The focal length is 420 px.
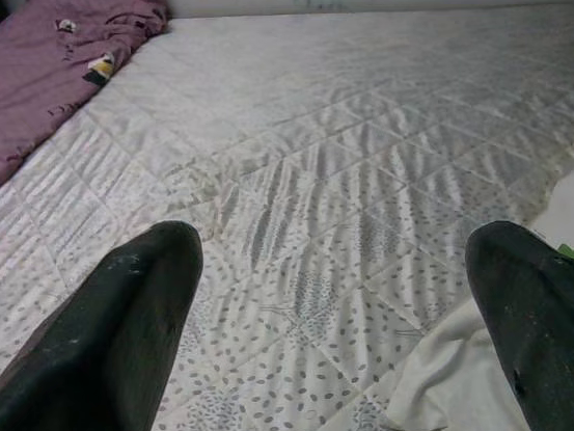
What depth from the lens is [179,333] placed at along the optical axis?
0.310 ft

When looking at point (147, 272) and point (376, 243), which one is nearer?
point (147, 272)

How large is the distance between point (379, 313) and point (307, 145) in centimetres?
36.5

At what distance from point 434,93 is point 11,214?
796 mm

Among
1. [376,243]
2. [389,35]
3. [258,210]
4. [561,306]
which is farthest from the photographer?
[389,35]

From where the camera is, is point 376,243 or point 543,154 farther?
point 543,154

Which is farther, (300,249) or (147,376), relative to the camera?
(300,249)

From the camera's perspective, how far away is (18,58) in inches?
42.79

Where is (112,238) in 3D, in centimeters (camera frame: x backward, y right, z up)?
(-61.6, -25.0, -3.3)

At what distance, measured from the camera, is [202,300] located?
0.51 metres

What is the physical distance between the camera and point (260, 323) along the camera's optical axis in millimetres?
479

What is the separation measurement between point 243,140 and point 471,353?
54.6cm

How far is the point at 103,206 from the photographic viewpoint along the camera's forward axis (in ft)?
2.22

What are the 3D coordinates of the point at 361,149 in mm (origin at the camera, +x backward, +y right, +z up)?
(-723, 130, 114)

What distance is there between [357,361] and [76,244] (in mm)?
432

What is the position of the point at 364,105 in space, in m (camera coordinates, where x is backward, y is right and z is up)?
(-0.835, 0.157, 0.220)

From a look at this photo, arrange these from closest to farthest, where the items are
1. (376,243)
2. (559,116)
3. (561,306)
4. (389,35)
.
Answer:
1. (561,306)
2. (376,243)
3. (559,116)
4. (389,35)

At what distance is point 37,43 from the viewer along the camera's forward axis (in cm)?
113.6

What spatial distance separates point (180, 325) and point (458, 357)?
34.6 cm

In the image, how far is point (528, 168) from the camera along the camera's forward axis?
644mm

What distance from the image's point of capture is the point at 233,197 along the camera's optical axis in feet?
2.15

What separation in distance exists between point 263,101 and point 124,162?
30.6 cm

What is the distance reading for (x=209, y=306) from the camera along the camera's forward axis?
50.5 cm
